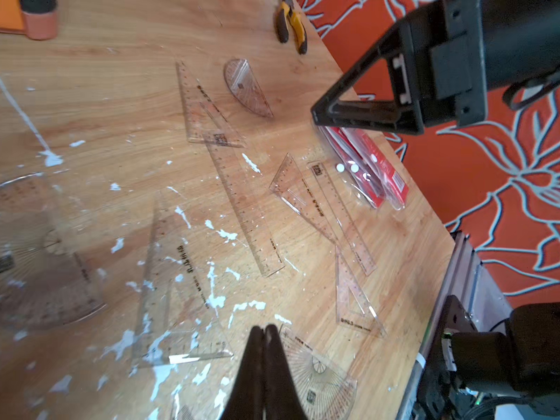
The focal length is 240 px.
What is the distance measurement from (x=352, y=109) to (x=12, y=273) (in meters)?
0.25

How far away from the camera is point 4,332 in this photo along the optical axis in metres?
0.12

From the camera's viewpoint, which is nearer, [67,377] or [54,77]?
[67,377]

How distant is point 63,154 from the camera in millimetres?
165

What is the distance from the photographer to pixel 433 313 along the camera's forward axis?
1.209 ft

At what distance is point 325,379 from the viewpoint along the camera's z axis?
0.22 m

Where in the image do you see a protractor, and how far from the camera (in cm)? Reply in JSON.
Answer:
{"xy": [317, 378], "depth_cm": 22.0}

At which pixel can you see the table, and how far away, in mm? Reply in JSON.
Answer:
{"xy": [106, 109], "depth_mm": 195}

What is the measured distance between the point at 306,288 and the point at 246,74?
0.28 meters

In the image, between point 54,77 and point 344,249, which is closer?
point 54,77

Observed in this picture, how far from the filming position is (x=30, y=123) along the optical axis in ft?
0.52

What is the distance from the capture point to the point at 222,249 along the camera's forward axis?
213 mm

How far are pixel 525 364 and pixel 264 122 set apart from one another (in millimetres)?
382

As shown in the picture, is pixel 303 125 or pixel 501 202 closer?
pixel 303 125

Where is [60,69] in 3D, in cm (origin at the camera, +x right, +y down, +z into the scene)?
(-18.7, -11.2, 18.4)

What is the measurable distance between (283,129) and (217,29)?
16.9cm

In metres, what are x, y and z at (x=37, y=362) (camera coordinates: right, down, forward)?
(-0.135, 0.080, 0.124)

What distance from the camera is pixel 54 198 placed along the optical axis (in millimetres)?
153

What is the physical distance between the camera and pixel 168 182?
8.09 inches
